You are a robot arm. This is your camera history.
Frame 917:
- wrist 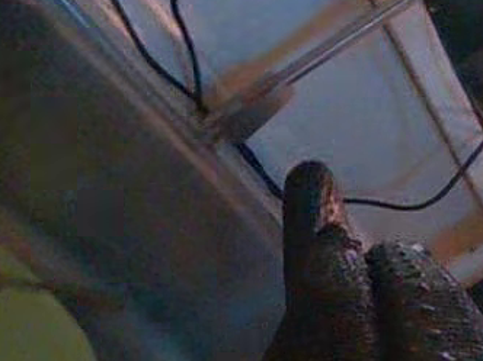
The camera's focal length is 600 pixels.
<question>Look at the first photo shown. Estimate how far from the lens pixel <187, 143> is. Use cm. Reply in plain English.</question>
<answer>Around 51.8 cm.</answer>
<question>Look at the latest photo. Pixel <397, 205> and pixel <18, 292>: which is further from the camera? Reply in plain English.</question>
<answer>Pixel <397, 205>, it's more distant.</answer>
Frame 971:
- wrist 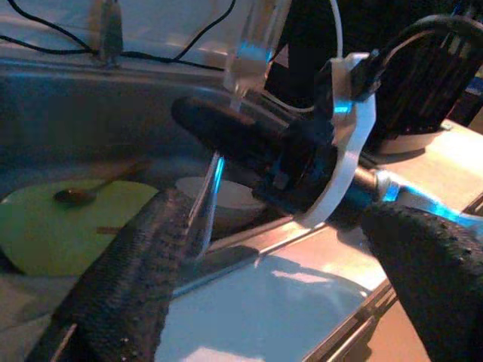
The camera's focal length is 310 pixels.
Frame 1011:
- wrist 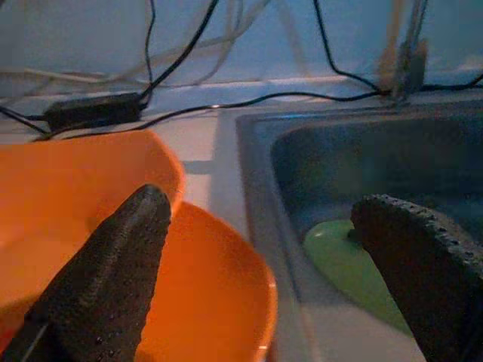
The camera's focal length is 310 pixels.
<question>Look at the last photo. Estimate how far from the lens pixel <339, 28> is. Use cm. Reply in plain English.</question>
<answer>Looks like 45.7 cm.</answer>
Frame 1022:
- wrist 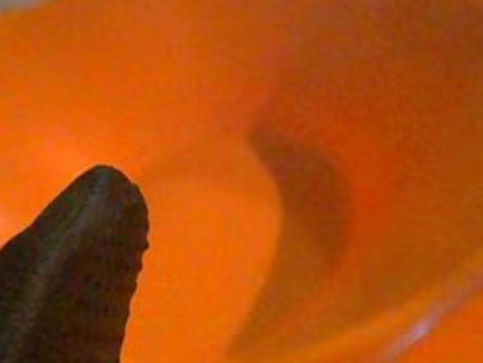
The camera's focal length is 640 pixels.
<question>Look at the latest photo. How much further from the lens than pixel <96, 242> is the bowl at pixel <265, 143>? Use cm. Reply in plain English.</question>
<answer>Around 13.5 cm, I think.</answer>
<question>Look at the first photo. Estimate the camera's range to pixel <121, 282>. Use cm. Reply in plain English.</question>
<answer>55.4 cm from the camera.</answer>
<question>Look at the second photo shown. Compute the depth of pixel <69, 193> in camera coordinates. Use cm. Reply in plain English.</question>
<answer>Around 44.1 cm.</answer>
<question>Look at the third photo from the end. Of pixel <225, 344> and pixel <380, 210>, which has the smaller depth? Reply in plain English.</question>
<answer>Pixel <380, 210> is the nearer one.</answer>
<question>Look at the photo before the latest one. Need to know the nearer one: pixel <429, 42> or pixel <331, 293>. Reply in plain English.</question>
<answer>It's pixel <331, 293>.</answer>
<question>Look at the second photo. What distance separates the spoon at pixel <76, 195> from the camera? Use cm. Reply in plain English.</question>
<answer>Around 44.5 cm.</answer>
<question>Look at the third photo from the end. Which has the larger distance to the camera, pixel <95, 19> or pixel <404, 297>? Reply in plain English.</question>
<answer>Pixel <95, 19> lies farther out.</answer>
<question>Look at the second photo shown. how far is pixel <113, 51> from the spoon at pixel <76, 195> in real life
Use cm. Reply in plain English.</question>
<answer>It comes to 22.5 cm.</answer>
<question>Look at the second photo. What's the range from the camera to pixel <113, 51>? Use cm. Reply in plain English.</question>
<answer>Somewhere near 45.6 cm.</answer>
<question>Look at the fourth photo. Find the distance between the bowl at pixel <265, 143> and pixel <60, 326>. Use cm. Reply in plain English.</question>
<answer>About 15.2 cm apart.</answer>
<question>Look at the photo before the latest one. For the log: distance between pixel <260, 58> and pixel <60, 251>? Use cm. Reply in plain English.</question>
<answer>Roughly 39.3 cm.</answer>
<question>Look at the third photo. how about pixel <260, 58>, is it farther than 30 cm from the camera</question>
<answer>Yes.</answer>
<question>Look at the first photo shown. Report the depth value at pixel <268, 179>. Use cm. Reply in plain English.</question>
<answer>It's roughly 65.1 cm from the lens.</answer>
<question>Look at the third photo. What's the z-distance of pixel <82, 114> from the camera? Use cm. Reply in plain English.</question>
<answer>44.1 cm.</answer>
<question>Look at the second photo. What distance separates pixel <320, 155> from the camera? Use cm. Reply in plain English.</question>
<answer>19.8 cm from the camera.</answer>
